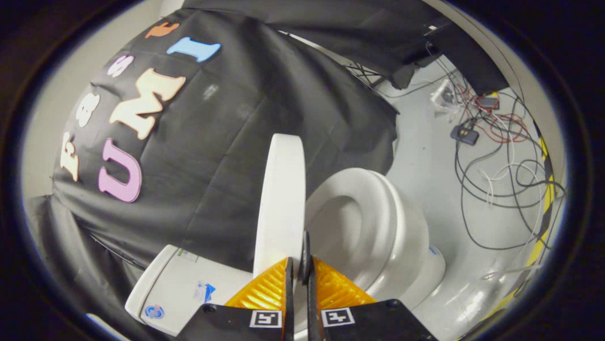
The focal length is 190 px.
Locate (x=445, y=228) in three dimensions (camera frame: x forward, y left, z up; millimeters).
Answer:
(396, -419, -180)

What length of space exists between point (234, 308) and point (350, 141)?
0.86 meters

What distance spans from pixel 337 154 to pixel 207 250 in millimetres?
803

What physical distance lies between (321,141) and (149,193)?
2.716 ft

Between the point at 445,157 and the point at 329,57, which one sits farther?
the point at 329,57

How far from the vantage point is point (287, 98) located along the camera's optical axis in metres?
0.77

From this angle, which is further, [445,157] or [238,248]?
[238,248]

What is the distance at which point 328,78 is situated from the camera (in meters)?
0.80

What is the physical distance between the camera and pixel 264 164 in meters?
0.76

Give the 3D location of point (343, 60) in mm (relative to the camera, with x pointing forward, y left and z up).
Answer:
(910, -243, 755)

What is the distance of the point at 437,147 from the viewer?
23.19 inches

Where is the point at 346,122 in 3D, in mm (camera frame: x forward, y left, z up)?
(832, -207, 261)

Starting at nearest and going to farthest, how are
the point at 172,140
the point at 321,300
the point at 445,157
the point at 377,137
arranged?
the point at 321,300, the point at 445,157, the point at 172,140, the point at 377,137

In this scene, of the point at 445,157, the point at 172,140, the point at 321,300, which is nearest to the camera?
the point at 321,300

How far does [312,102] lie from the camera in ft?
2.60

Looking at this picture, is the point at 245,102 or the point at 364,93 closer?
the point at 245,102

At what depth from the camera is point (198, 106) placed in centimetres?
64.9

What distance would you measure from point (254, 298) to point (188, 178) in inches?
29.29

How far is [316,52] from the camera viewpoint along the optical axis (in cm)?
77.7

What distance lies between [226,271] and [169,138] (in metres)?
0.62

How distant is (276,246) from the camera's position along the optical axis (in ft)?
0.44

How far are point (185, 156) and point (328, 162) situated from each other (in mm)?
625

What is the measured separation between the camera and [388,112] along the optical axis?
899 millimetres
